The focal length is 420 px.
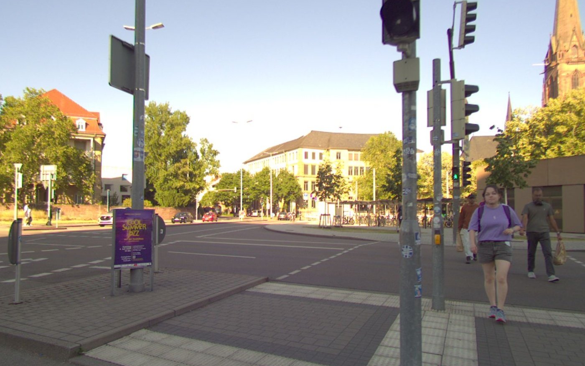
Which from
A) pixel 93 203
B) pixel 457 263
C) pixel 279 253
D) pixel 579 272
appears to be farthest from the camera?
pixel 93 203

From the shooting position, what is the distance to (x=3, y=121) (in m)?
53.5

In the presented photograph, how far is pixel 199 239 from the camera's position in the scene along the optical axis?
17.9m

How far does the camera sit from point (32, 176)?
56293 mm

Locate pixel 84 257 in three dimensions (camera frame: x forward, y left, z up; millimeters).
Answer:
(11128, 5856, -2034)

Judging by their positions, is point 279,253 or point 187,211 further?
point 187,211

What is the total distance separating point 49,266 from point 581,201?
28.4 metres

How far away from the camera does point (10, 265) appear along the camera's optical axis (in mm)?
9614

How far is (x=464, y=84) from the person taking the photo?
6.09 m

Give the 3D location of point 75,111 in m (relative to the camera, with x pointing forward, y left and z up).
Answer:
(74.74, 40.66, 13.05)

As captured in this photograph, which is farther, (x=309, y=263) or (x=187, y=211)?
(x=187, y=211)

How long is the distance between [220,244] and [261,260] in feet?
15.2

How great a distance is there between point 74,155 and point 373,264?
59.9 m

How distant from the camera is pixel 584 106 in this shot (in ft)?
222

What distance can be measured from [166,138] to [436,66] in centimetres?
7892

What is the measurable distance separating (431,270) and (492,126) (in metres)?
16.2

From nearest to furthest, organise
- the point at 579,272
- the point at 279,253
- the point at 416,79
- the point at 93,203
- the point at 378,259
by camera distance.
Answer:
the point at 416,79, the point at 579,272, the point at 378,259, the point at 279,253, the point at 93,203

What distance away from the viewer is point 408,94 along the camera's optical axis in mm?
3369

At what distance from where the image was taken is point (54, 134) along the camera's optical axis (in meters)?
58.4

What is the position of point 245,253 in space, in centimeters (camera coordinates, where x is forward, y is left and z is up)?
(1247, 145, -209)

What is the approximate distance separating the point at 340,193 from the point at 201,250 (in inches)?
851

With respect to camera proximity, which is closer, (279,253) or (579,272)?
(579,272)

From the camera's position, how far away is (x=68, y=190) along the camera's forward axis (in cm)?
7128
